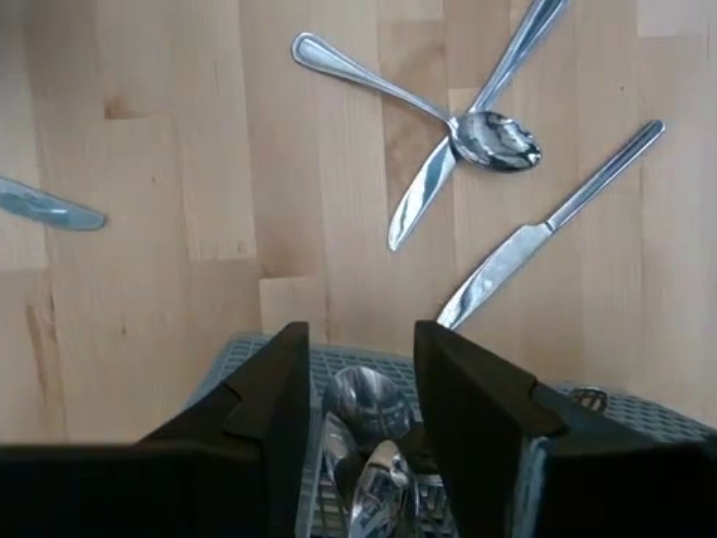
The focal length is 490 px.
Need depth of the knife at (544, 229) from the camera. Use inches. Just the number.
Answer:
14.1
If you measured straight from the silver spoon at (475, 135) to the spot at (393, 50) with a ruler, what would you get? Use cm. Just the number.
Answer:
8.1
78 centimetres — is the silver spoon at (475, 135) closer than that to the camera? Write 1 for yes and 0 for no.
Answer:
1
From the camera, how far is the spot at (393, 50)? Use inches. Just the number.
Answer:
13.1
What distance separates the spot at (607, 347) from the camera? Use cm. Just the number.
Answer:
37.6
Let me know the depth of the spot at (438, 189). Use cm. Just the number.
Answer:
34.5
